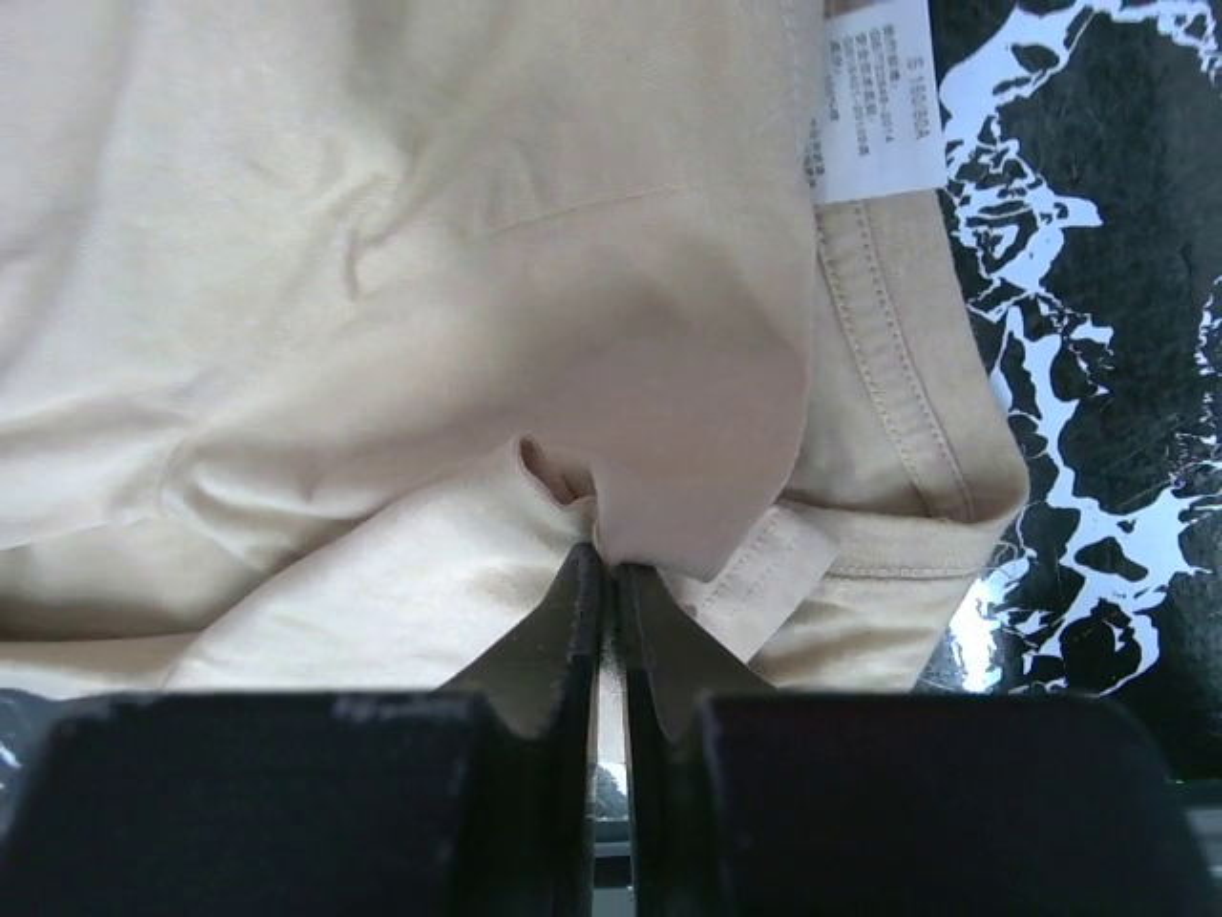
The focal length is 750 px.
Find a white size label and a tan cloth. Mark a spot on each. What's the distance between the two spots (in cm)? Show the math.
White size label: pixel (875, 144), depth ≈ 13.5 cm
Tan cloth: pixel (333, 249), depth ≈ 17.1 cm
Difference in the image plane ≈ 11.2 cm
Depth difference = 17.1 - 13.5 = 3.6 cm
Total distance = sqrt(difference in the image plane^2 + depth difference^2) = sqrt(11.2^2 + 3.6^2) = 11.8 cm
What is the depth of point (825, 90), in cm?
13.3
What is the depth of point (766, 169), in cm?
14.0
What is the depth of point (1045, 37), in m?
0.13
